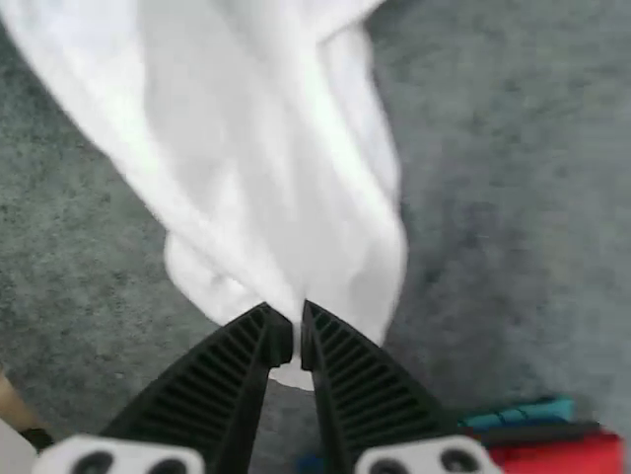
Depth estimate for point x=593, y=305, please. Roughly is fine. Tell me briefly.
264 millimetres or so.
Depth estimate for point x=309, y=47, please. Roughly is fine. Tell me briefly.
166 millimetres or so.
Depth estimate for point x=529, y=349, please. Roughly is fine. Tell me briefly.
265 millimetres or so.
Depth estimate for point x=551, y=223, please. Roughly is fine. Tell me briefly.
240 millimetres or so.
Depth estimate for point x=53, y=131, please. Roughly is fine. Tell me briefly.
176 millimetres or so.
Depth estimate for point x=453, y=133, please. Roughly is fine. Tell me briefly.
211 millimetres or so.
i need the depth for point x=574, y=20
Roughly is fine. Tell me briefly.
Looks like 204 millimetres.
